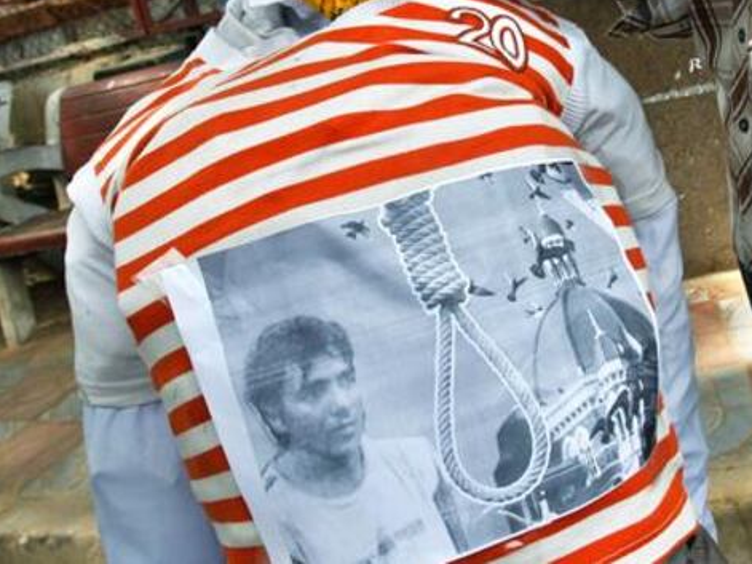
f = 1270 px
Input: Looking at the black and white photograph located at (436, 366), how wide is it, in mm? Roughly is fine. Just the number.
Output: 355
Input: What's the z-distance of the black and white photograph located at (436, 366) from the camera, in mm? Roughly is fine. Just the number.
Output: 1014
